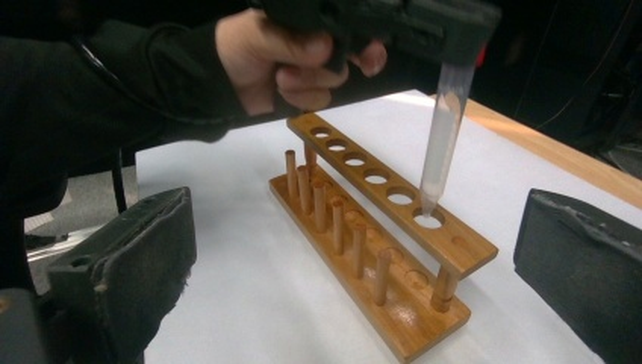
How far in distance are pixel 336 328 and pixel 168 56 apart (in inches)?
9.51

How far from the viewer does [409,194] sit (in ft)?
0.856

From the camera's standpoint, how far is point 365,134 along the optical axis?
1.660 feet

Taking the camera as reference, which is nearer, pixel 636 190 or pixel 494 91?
pixel 636 190

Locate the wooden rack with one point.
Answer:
(394,251)

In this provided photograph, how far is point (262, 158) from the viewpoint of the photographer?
0.459 meters

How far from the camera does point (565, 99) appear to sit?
1.292m

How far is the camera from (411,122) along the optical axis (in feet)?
1.752

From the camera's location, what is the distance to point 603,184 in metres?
0.425

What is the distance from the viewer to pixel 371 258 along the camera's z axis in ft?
0.969

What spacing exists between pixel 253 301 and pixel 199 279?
5.8cm

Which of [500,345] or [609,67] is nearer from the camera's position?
[500,345]

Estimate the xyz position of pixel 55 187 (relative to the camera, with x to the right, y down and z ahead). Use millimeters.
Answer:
(-285, 6, 351)

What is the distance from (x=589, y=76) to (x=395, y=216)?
4.622 feet

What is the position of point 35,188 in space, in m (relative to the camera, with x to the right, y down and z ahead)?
(-0.295, 0.008, 0.339)

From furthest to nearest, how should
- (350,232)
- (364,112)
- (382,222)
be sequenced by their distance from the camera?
(364,112), (382,222), (350,232)

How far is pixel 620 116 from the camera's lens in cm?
130.9

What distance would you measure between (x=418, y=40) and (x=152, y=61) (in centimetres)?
19.2
